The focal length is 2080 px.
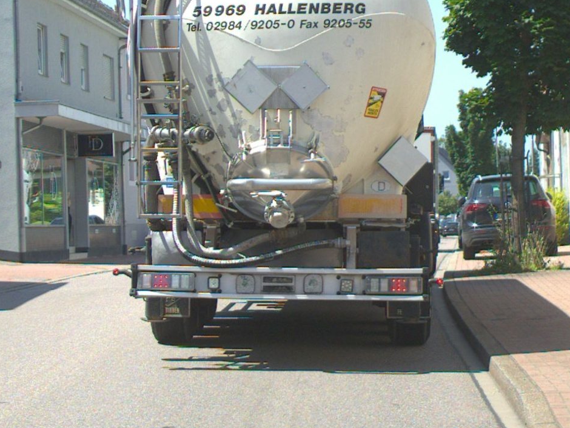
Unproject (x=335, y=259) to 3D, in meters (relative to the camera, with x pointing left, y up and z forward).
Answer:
(-0.40, -0.36, 16.63)

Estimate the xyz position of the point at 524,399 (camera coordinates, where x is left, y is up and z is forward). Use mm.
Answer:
(-1668, -1280, 14559)

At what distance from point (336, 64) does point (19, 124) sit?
32.6 m

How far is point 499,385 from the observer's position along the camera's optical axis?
15.5 metres

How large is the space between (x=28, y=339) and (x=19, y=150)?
27923 mm

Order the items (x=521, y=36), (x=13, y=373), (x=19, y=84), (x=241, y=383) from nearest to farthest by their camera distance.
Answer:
(x=241, y=383) → (x=13, y=373) → (x=521, y=36) → (x=19, y=84)

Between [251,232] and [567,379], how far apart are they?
324 centimetres

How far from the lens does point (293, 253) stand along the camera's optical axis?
16.5 metres

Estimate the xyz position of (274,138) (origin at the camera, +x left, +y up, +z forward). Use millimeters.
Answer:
(81, 577, 15975)

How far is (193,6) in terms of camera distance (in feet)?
53.0

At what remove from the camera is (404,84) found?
16.2 m

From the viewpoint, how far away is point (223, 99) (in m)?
16.1

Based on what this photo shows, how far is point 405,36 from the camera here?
52.9 ft

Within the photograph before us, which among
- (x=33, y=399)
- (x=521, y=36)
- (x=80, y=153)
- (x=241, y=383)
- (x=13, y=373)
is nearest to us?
(x=33, y=399)

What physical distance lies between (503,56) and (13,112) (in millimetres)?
19611

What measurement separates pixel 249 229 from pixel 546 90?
1436 centimetres

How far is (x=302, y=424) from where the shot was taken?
42.6ft

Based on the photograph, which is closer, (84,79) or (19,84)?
(19,84)

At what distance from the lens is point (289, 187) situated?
1566 cm

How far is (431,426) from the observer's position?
511 inches

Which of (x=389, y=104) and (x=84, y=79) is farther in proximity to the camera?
(x=84, y=79)

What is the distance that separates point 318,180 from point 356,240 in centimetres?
299

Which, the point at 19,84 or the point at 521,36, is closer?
the point at 521,36
